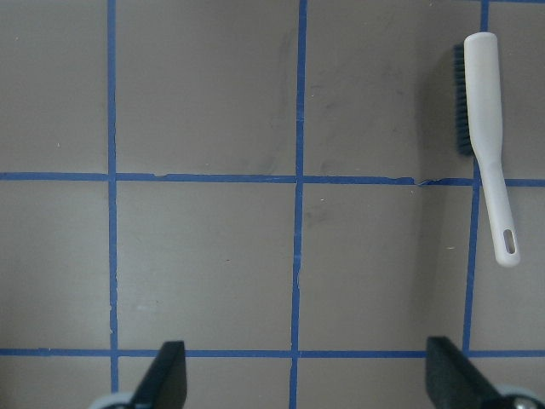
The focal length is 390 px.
Q1. Can you confirm the handle at (502, 226) lies to the right of the end effector? Return JSON.
A1. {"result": true}

Q2. Along the gripper's pointing direction, would the handle at (502, 226) lie beyond a 10 cm advance? Return JSON.
A2. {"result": true}

Q3. To aim straight at the handle at (502, 226), how far up or down in the gripper's frame should the gripper travel, in centimetres? Return JSON. Positive means up.
A3. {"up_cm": 0.6}

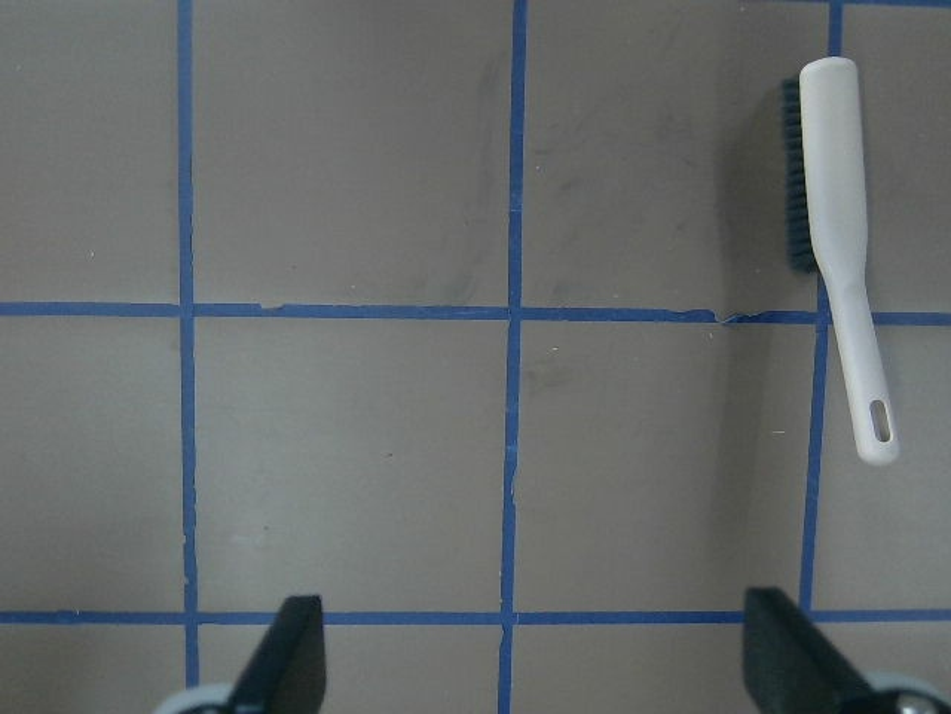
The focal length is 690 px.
Q4. Can you confirm the handle at (870, 405) lies to the right of the end effector? Return JSON.
A4. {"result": true}

Q5. Along the gripper's pointing direction, would the handle at (870, 405) lie beyond a 14 cm advance? Return JSON.
A5. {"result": true}

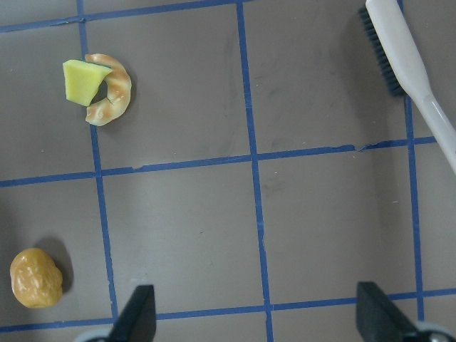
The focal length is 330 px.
Q6. Can you confirm the handle at (436, 119) lies to the right of the end effector? Return JSON.
A6. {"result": true}

Q7. Along the gripper's pointing direction, would the handle at (436, 119) lie beyond a 10 cm advance? Return JSON.
A7. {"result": true}

